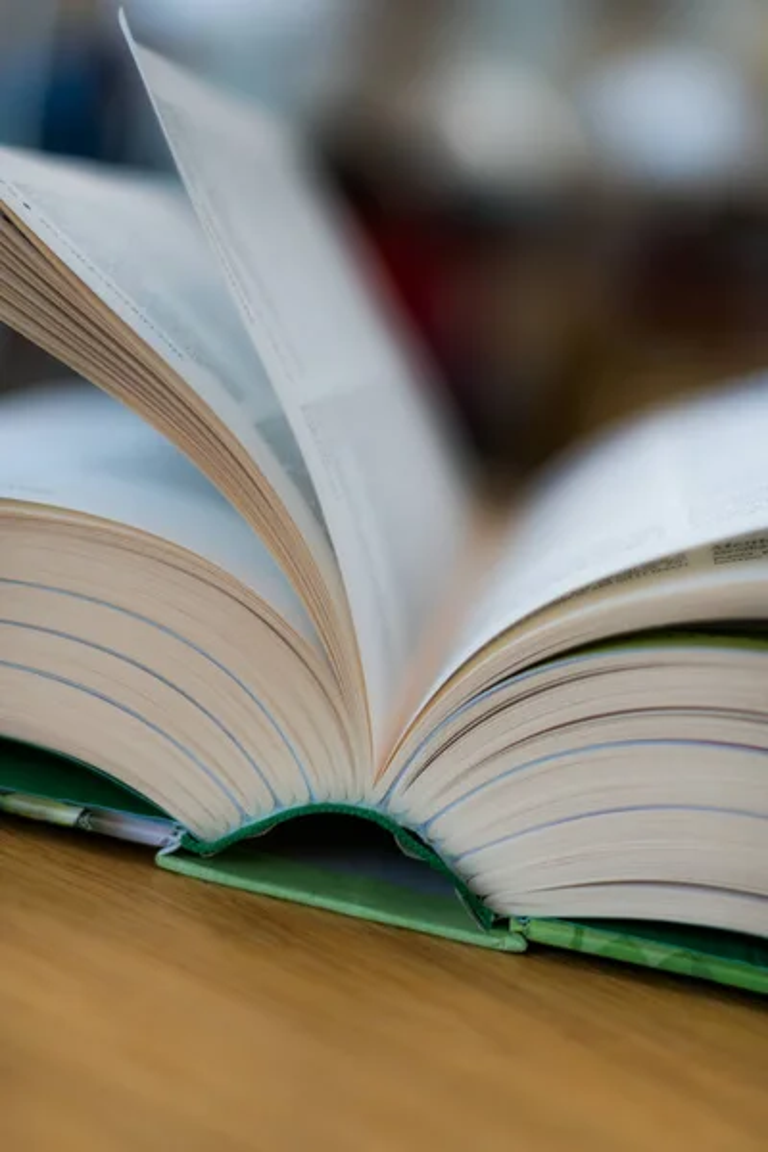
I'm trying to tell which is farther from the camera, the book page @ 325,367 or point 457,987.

the book page @ 325,367

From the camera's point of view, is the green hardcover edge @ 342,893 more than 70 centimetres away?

nope

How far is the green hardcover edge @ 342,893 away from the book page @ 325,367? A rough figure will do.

approximately 10 centimetres

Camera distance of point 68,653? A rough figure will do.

approximately 31 centimetres

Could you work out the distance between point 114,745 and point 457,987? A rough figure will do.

approximately 7 centimetres

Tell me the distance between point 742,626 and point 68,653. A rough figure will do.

approximately 11 centimetres

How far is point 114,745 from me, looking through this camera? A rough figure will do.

approximately 31 centimetres

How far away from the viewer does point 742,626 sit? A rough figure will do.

approximately 28 centimetres

